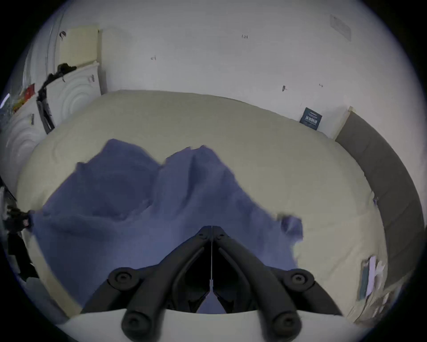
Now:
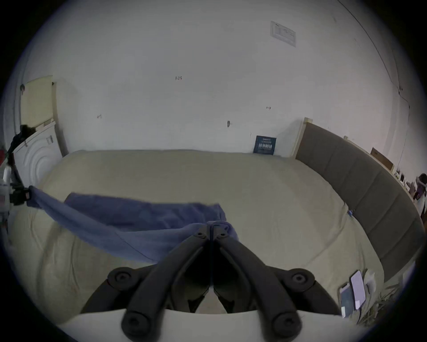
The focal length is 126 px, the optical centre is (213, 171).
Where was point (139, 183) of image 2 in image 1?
[199, 112]
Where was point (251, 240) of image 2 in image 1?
[308, 178]
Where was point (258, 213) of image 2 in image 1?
[311, 161]
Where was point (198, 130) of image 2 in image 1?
[254, 86]
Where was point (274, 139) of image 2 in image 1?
[320, 116]
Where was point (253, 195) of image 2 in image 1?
[305, 148]
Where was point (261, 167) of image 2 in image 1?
[308, 134]
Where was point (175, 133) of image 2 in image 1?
[231, 84]
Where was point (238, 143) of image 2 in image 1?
[287, 109]
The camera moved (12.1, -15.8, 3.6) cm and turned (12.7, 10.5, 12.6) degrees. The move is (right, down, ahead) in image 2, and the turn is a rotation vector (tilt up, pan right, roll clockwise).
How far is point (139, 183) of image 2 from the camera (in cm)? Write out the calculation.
Same point in image 1: (199, 112)
Lens distortion: too large to triangulate
Estimated depth ≈ 47.8 cm
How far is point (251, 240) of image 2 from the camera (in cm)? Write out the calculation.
Same point in image 1: (308, 178)
Lens distortion: too large to triangulate
Estimated depth ≈ 31.3 cm
